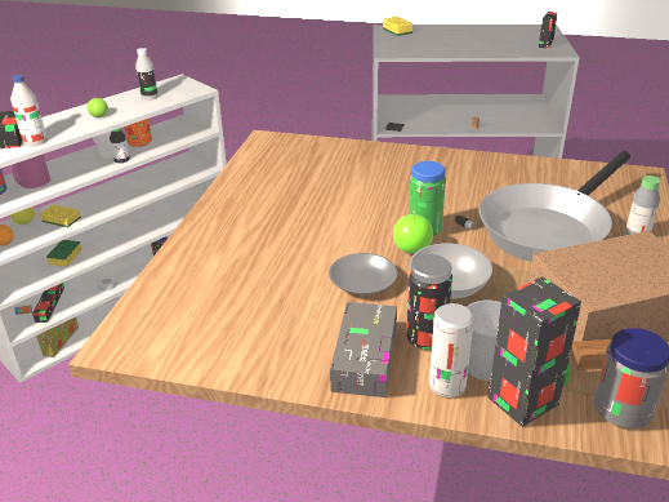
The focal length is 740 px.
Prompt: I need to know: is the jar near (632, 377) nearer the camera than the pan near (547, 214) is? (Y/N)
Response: Y

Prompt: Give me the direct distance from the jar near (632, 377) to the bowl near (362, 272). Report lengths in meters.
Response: 0.50 metres

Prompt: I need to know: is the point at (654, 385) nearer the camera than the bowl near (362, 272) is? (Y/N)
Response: Y

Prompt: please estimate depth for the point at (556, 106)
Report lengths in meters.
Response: 2.33 metres

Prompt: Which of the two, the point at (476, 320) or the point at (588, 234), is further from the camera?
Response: The point at (588, 234)

